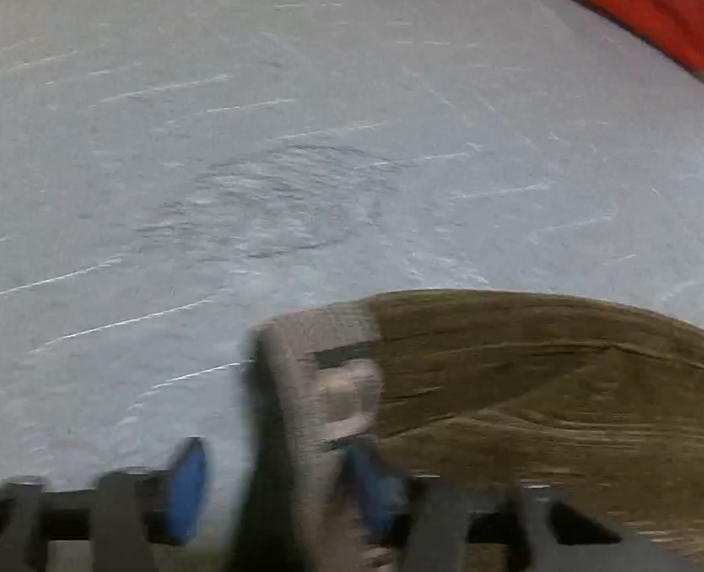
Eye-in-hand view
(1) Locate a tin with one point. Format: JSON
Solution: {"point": null}
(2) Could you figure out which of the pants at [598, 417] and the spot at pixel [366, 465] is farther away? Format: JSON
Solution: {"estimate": "pants at [598, 417]"}
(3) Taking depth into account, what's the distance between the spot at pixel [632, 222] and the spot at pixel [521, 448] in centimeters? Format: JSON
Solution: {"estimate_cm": 22.5}
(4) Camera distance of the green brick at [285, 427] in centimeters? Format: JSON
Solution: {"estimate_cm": null}
